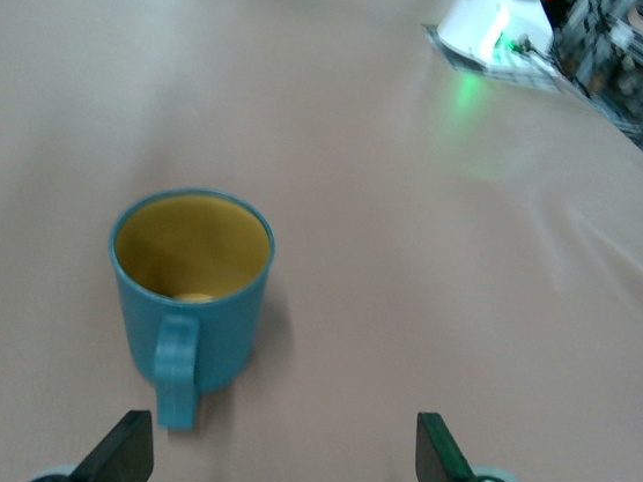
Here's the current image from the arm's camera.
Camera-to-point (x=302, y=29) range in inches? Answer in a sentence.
Point (x=302, y=29) lies at roughly 30.1 inches from the camera.
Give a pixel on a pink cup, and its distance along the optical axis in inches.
No pink cup in view, so I can't say.
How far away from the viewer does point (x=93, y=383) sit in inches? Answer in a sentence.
Relative to the camera, point (x=93, y=383) sits at a depth of 10.0 inches.
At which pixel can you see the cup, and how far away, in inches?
(x=190, y=288), 11.6 inches
